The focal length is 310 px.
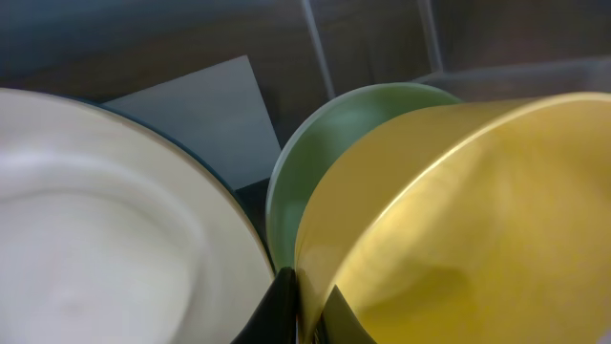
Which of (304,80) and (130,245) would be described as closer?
(130,245)

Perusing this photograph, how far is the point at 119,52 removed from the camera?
0.168 metres

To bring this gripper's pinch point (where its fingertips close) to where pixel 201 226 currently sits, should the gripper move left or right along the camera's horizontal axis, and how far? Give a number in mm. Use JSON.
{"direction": "left", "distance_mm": 52}

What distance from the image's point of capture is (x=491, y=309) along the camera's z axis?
0.437ft

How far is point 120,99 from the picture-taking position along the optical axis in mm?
171

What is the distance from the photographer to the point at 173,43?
172 millimetres

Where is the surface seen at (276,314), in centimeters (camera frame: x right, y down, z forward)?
(-0.6, 3.0, 6.5)

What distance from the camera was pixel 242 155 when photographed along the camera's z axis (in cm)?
18.8

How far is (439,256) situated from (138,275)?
15.4 cm

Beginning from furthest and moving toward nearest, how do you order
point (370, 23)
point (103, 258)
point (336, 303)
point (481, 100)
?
point (481, 100) → point (370, 23) → point (103, 258) → point (336, 303)

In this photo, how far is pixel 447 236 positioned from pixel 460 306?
0.103 ft

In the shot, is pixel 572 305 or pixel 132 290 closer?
pixel 572 305

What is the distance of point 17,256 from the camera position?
5.91 inches

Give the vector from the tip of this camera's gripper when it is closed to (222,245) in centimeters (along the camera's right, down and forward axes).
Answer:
(-4.0, 0.1, 5.4)

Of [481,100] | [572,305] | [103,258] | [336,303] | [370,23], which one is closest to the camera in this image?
[336,303]

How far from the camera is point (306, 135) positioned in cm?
14.5

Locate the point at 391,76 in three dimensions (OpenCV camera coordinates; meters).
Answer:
(0.055, -0.062, 0.199)

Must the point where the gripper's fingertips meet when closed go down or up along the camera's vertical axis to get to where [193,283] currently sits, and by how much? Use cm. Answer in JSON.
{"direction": "down", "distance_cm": 2.8}

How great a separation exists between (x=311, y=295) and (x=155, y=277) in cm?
13.0

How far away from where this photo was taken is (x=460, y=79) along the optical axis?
209mm

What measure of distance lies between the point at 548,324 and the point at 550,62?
0.614 ft

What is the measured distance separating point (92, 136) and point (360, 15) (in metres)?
0.158

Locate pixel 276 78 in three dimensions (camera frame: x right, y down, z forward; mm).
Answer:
(-18, -56, 185)

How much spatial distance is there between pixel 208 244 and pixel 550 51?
0.862 ft

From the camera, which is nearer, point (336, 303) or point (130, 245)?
point (336, 303)

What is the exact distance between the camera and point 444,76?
0.677 feet

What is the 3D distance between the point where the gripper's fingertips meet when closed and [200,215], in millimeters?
74
